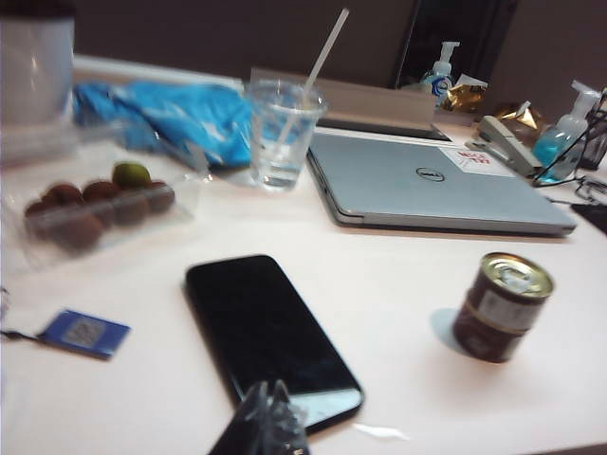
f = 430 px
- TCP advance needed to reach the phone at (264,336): 17 cm.
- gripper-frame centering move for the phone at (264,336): Left 3 cm, then down 14 cm.
